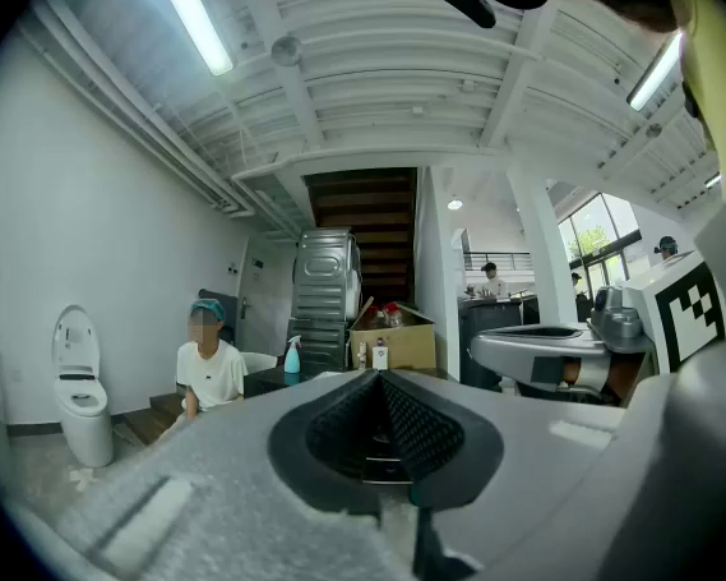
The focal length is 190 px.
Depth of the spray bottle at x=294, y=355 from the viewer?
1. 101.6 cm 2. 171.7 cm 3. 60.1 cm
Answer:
1. 101.6 cm
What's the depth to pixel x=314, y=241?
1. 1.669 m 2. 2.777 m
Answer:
1. 1.669 m
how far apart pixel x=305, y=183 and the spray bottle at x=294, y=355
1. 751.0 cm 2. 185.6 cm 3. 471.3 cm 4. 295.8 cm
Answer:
2. 185.6 cm
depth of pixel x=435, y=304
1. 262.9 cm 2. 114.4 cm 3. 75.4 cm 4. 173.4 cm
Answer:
4. 173.4 cm
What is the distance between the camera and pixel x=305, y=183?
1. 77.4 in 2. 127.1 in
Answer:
1. 77.4 in
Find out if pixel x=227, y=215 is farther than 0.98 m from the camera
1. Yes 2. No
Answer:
1. Yes
